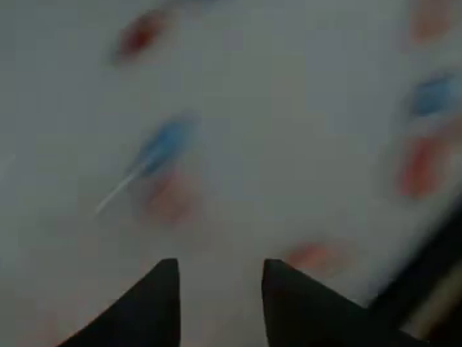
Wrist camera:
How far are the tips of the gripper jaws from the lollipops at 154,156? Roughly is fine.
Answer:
17 centimeters away.
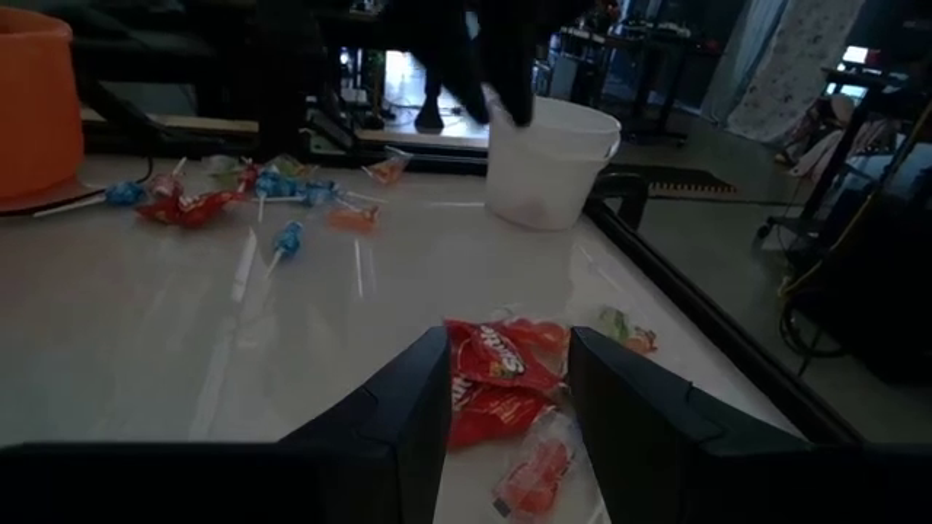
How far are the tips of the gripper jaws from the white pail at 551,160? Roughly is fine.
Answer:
38 centimeters away.
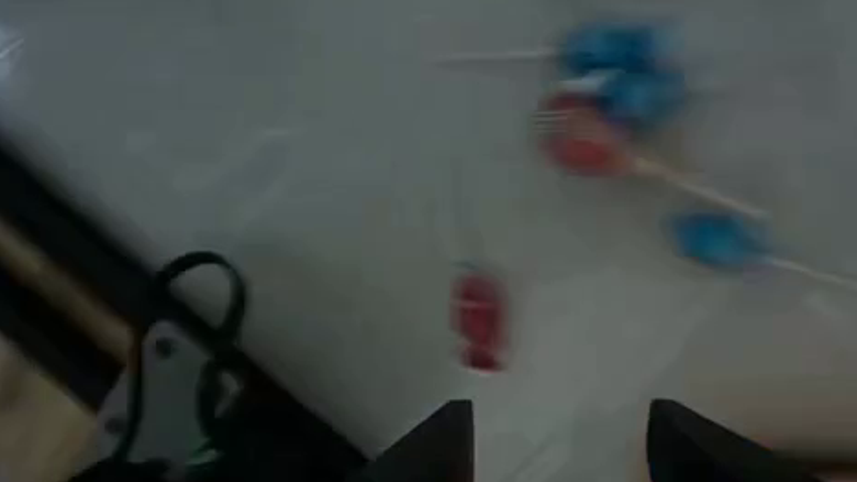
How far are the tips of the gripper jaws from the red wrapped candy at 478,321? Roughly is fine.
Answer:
16 centimeters away.
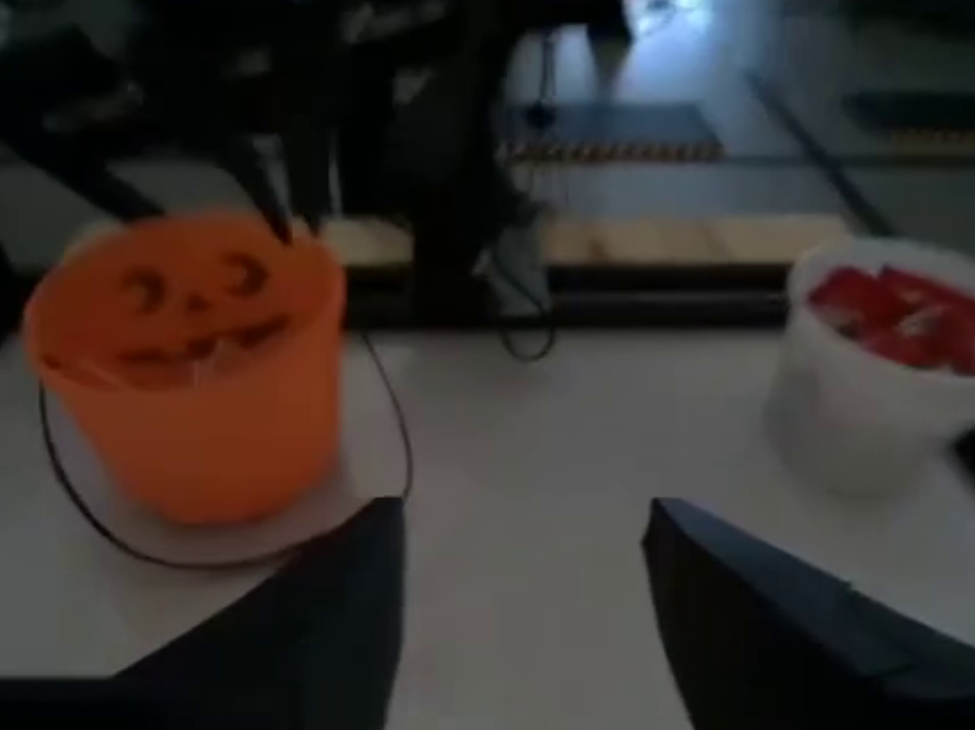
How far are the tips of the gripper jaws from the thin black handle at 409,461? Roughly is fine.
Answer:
39 centimeters away.
